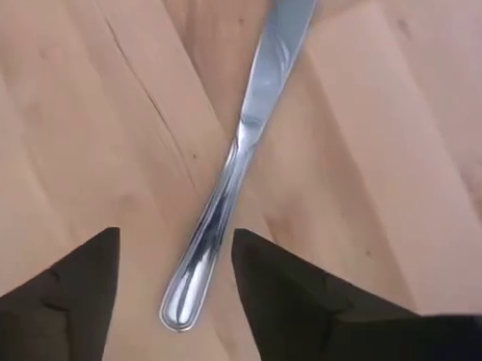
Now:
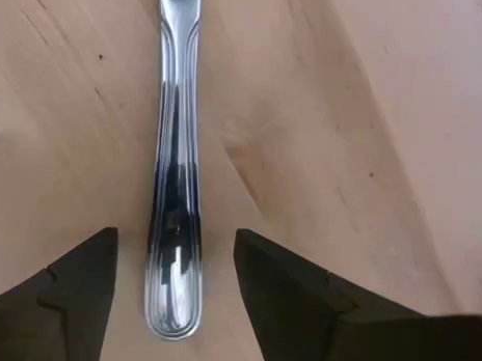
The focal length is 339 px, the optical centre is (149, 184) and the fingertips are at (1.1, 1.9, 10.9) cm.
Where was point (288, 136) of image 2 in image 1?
[309, 217]
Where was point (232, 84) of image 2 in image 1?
[272, 180]
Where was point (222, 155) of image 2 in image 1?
[262, 222]
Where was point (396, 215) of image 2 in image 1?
[386, 285]
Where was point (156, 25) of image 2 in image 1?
[230, 140]
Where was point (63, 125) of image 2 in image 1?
[166, 194]
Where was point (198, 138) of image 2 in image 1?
[237, 203]
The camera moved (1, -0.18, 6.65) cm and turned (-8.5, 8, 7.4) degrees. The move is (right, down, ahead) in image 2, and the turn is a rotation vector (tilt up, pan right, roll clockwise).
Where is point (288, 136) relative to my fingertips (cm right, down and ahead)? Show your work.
Same point in image 1: (309, 217)
Lens distortion: small
Corrected for the turn = (309, 217) rotated by (8.5, -8, -7.4) degrees = (254, 149)
Parallax in x = 254 − 288 = -34 px
Pixels from centre = 254 − 149 = 105 px
Depth = (focal length × move right − pixels from centre × move ahead) ÷ parallax = (339 × 1 − 105 × 6.65) ÷ (-34) = (339 − 698.25) ÷ (-34) = -359.25 ÷ (-34) = 10.6 cm
Right of the camera = (x − centre x) × depth ÷ focal length = (288 − 149) × 10.6 ÷ 339 = 4.3 cm
Down from the camera = (y − centre y) × depth ÷ focal length = (136 − 184) × 10.6 ÷ 339 = -1.5 cm
Offset = (right, down, depth) − fingertips = (4.3, -1.5, 10.6) − (1.1, 1.9, 10.9) = (3.2, -3.4, -0.3) cm
Between the fingers? no
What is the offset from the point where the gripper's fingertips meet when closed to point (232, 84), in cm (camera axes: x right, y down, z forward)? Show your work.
Same point in image 1: (272, 180)
Lens distortion: small
Corrected for the turn = (272, 180) rotated by (8.5, -8, -7.4) degrees = (218, 118)
Parallax in y = 118 − 84 = 34 px
Pixels from centre = 118 − 184 = -66 px
Depth = (focal length × move down − pixels from centre × move ahead) ÷ parallax = (339 × (-0.18) − (-66) × 6.65) ÷ 34 = (-61.02 − (-438.9)) ÷ 34 = 377.88 ÷ 34 = 11.1 cm
Right of the camera = (x − centre x) × depth ÷ focal length = (232 − 149) × 11.1 ÷ 339 = 2.7 cm
Down from the camera = (y − centre y) × depth ÷ focal length = (84 − 184) × 11.1 ÷ 339 = -3.3 cm
Offset = (right, down, depth) − fingertips = (2.7, -3.3, 11.1) − (1.1, 1.9, 10.9) = (1.6, -5.2, 0.2) cm
Between the fingers? no
